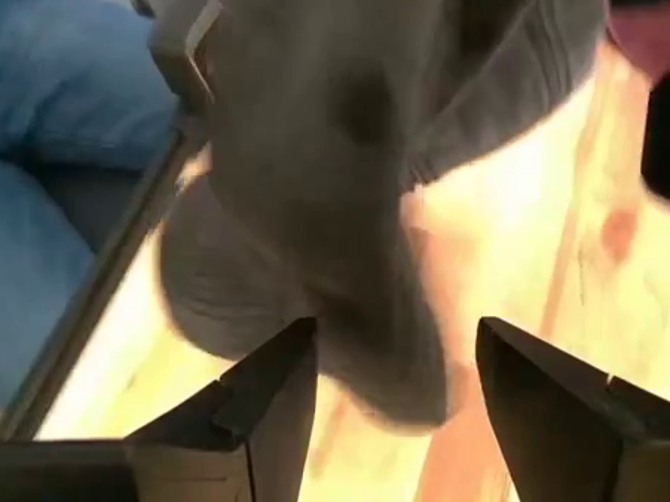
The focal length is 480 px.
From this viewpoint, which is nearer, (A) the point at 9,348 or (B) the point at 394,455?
(B) the point at 394,455

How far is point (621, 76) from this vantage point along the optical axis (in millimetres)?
300

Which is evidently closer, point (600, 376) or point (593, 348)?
point (600, 376)

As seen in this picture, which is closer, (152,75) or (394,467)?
(394,467)

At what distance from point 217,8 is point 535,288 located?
23.3 centimetres

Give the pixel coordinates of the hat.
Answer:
(320, 178)

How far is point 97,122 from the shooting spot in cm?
57.6

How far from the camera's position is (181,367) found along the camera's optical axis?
0.251 m

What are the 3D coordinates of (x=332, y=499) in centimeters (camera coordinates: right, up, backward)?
(-0.1, -11.6, -22.4)

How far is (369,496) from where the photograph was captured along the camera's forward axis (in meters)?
0.223

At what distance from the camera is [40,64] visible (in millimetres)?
559

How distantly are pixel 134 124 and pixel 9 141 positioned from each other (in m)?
0.140

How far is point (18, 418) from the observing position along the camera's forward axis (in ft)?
0.803

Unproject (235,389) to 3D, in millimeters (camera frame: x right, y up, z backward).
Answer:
(-15, -20, -71)

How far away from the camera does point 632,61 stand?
30.1 cm

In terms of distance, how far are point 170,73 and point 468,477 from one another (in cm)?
26.5

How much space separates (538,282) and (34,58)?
592mm

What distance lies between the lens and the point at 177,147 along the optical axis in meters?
0.299
